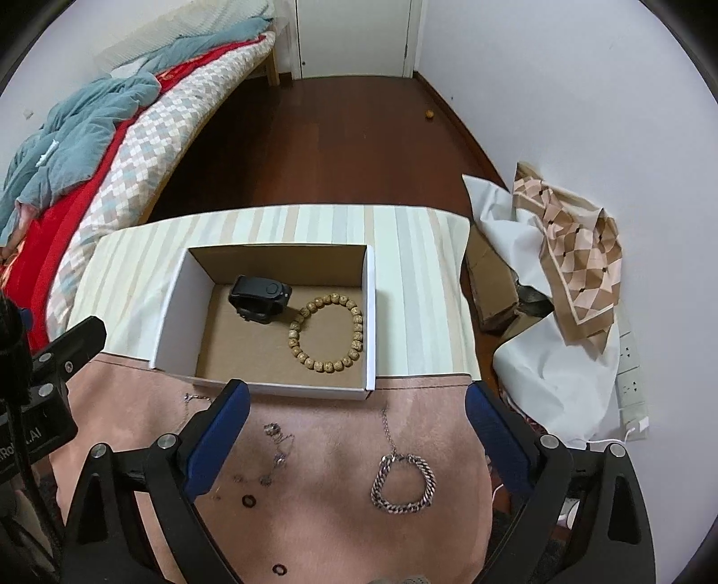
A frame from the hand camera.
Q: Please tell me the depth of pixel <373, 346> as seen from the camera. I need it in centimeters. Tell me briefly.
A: Pixel <373, 346> sits 19.0 centimeters from the camera.
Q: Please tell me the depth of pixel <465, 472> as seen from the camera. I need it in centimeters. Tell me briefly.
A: Pixel <465, 472> sits 21.0 centimeters from the camera.
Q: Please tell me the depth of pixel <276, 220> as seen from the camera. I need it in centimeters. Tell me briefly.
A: Pixel <276, 220> sits 32.7 centimeters from the camera.
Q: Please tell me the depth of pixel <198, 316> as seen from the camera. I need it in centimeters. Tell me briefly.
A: Pixel <198, 316> sits 24.9 centimeters from the camera.
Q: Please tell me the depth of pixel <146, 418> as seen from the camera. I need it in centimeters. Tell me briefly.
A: Pixel <146, 418> sits 21.7 centimeters from the camera.
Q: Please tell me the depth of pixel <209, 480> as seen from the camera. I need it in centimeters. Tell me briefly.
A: Pixel <209, 480> sits 6.6 centimeters from the camera.
